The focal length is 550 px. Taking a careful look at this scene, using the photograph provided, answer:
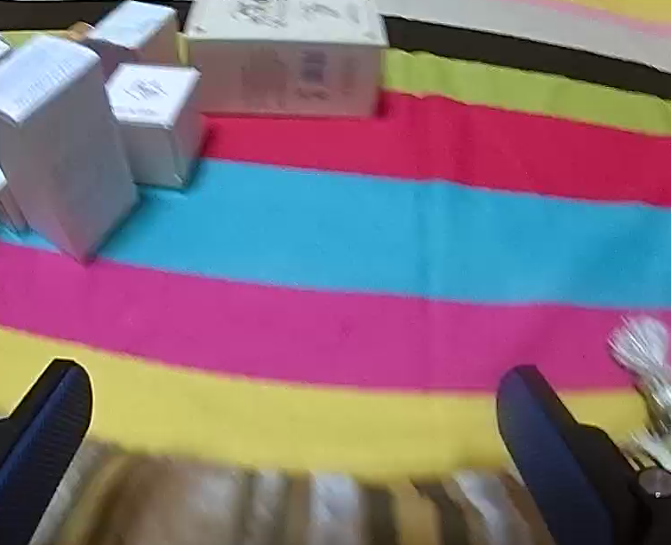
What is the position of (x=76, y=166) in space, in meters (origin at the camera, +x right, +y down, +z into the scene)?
(-0.095, -0.038, 0.182)

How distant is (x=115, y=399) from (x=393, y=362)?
4.11 inches

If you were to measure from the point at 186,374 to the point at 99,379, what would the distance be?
3.4 cm

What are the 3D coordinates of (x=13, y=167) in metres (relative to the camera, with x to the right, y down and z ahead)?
(-0.120, -0.037, 0.176)

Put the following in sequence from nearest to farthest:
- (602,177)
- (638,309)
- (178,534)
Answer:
(178,534)
(638,309)
(602,177)

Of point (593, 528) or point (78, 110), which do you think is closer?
point (593, 528)

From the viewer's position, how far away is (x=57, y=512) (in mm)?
118

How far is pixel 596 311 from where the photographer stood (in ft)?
0.737

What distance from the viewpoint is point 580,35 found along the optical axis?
35.7cm

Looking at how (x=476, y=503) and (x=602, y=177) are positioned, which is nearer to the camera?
(x=476, y=503)

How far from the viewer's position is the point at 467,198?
0.832 feet

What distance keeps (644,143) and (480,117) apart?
113 millimetres

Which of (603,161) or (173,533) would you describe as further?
(603,161)

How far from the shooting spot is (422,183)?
0.256 metres

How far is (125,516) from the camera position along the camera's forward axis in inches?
4.80

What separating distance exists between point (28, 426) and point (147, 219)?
158mm

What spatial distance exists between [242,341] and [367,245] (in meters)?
0.068

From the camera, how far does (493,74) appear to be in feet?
1.022

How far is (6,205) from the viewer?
203 millimetres

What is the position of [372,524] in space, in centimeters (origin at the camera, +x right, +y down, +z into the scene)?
(1.0, 6.5, 13.0)

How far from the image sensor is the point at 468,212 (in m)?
0.248

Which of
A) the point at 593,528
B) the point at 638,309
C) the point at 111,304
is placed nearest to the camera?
the point at 593,528

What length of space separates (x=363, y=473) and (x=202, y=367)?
7.0 cm
